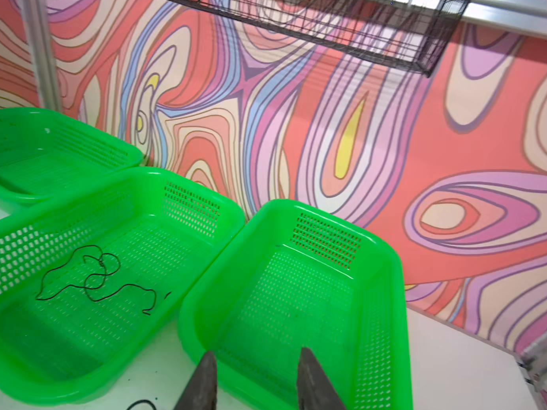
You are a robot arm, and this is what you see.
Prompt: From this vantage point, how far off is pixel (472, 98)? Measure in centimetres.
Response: 42.5 cm

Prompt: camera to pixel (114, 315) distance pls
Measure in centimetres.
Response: 36.2 cm

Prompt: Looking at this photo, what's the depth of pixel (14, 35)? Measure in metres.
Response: 0.568 m

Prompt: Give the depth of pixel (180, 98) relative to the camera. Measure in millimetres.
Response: 576 mm

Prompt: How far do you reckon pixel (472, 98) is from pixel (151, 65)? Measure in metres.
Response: 0.599 m

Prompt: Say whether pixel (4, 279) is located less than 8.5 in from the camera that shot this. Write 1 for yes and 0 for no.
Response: 0

